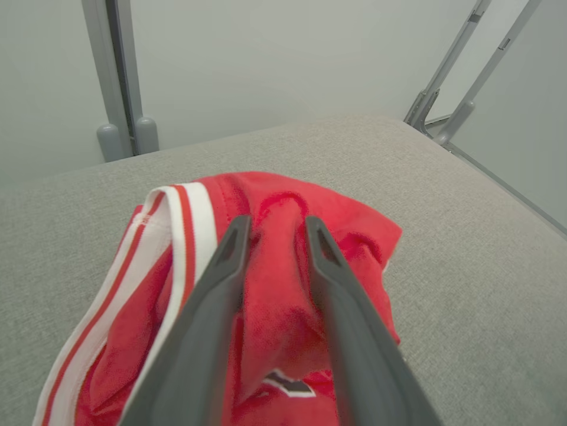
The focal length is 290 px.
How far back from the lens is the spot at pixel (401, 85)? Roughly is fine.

About 90 centimetres

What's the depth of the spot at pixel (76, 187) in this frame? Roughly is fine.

About 29 centimetres

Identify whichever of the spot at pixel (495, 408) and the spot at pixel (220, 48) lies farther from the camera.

The spot at pixel (220, 48)

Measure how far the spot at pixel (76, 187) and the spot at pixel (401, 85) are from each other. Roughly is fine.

About 93 centimetres

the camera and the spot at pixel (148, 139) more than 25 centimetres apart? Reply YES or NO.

YES

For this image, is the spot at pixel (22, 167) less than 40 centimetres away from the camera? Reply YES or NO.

NO

